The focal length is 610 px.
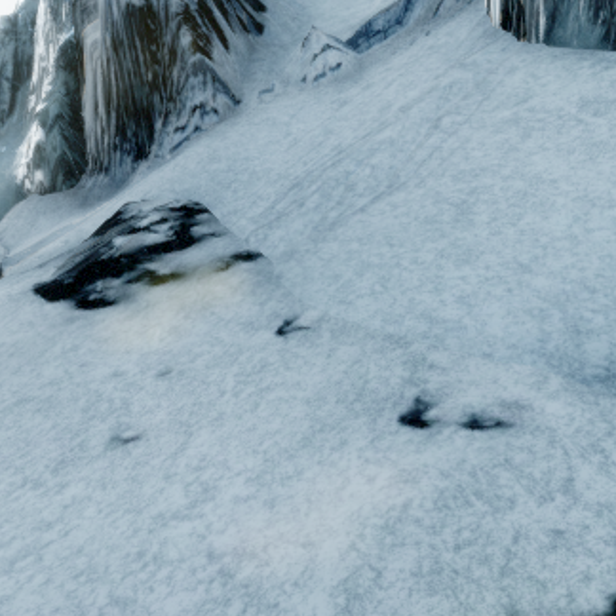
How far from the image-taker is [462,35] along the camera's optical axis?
20.5ft

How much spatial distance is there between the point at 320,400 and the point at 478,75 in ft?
12.4

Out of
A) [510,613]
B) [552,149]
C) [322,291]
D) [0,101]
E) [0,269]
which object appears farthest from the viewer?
[0,101]

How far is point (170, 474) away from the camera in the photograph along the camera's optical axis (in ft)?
7.52

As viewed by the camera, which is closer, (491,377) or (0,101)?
(491,377)

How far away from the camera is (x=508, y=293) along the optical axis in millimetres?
2984

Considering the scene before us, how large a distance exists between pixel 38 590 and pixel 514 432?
167cm

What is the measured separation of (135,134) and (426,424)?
295 inches

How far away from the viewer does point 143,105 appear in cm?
846

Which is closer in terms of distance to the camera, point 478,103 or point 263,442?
point 263,442

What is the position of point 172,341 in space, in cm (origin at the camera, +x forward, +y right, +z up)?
(356, -82, -21)

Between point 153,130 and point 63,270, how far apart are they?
397 cm

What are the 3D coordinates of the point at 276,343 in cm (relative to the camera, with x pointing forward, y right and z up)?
(327, -18, -20)

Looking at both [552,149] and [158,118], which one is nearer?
[552,149]

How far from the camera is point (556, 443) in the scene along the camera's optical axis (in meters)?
2.03

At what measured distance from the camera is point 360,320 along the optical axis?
3275 millimetres

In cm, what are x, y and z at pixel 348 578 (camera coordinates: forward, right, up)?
(162, 11, -76)

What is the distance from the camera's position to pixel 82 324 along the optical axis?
13.3ft

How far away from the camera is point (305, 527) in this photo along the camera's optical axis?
73.6 inches

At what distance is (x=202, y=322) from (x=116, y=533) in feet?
6.20

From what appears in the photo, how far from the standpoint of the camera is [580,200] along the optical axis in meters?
3.41

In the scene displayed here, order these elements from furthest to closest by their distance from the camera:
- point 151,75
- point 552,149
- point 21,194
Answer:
point 21,194, point 151,75, point 552,149

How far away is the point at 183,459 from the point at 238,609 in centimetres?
90
